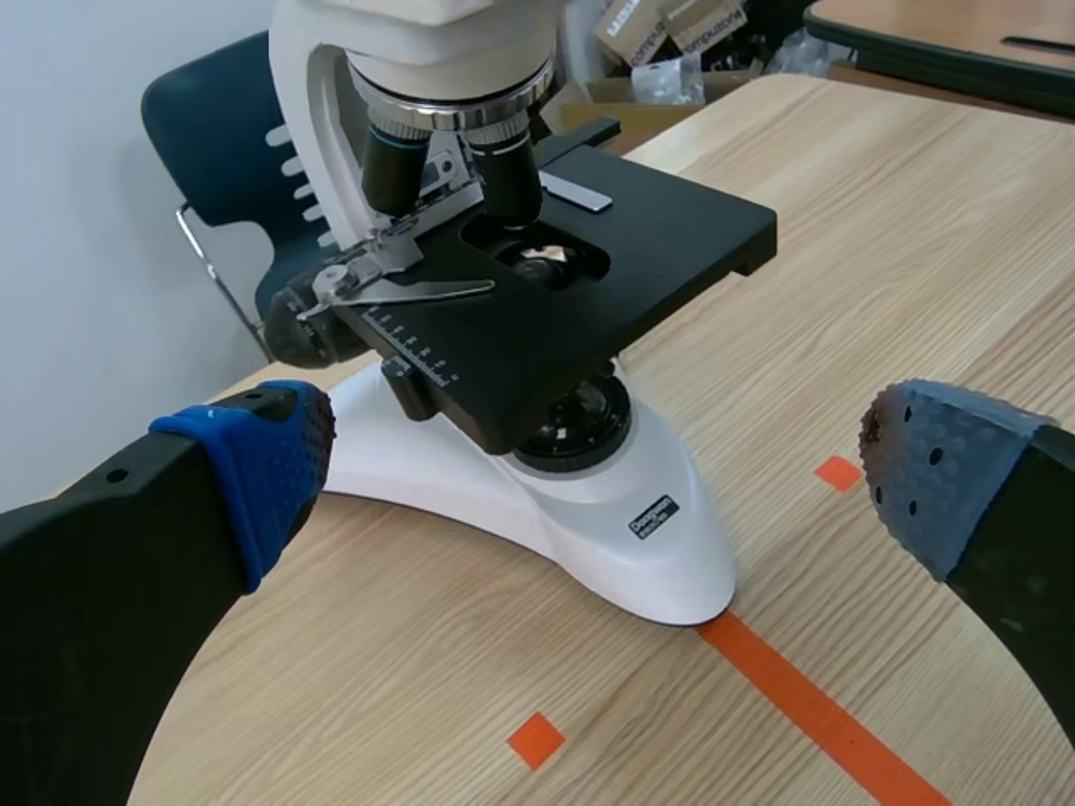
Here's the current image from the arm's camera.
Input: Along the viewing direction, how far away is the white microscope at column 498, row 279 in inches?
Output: 9.7 inches
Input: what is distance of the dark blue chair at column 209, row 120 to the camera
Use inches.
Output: 39.1 inches
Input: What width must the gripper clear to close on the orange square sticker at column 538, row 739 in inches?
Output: 0.8 inches
